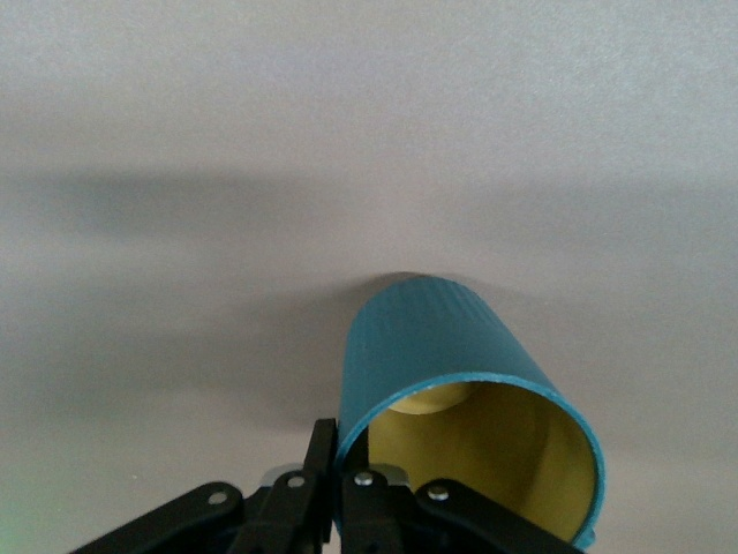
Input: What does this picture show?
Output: A blue cup with a yellow inside is at your black gripper, against a plain greyish surface.
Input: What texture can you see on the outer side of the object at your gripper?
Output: It has faint, fine ridges or lines running along it.
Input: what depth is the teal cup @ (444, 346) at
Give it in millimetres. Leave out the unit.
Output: 130
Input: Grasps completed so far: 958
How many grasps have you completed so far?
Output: I have completed 958 grasps so far.
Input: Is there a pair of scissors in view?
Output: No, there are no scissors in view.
